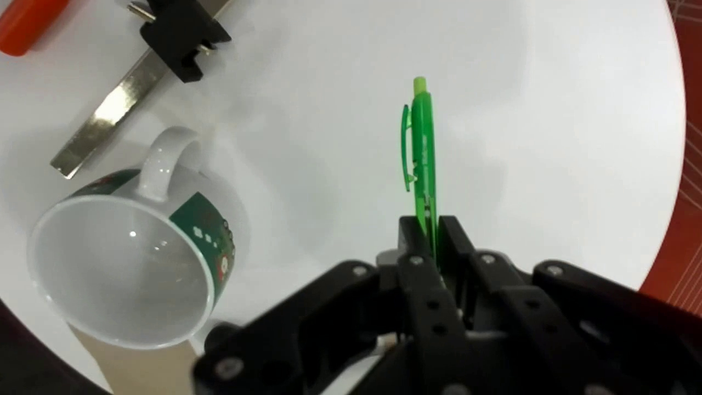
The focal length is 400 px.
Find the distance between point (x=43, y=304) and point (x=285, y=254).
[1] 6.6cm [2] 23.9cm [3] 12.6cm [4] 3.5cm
[2]
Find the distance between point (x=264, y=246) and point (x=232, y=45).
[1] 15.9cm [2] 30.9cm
[1]
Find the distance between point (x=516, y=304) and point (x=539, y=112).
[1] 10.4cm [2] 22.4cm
[2]
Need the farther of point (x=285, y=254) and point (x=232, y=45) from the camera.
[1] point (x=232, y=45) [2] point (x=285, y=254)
[2]
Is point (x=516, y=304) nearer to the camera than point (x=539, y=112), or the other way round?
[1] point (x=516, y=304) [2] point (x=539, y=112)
[1]
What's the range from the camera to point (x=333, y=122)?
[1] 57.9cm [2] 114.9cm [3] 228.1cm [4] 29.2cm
[4]
